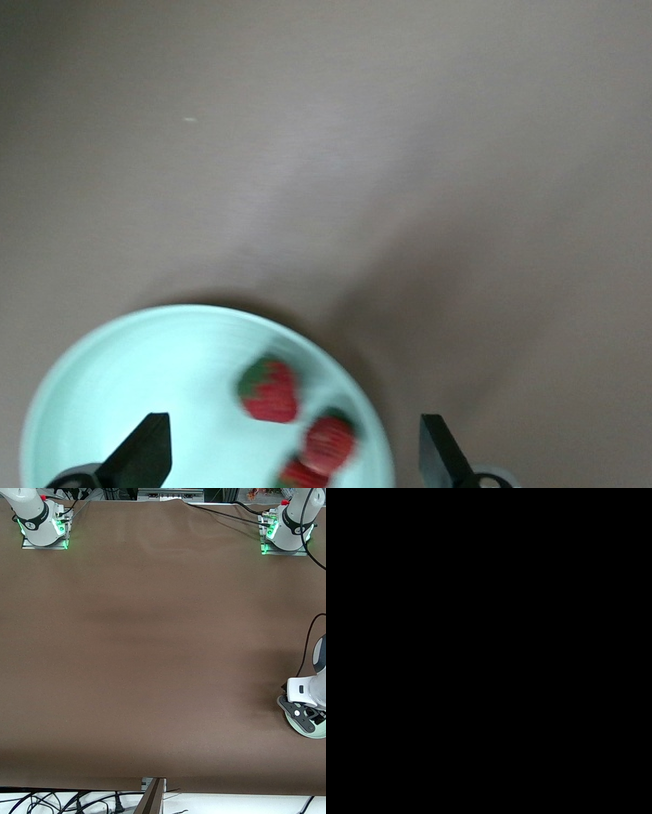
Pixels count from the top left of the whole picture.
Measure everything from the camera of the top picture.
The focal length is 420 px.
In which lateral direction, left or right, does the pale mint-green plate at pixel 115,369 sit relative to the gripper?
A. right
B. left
B. left
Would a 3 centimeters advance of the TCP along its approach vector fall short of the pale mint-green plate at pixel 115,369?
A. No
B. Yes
B. Yes
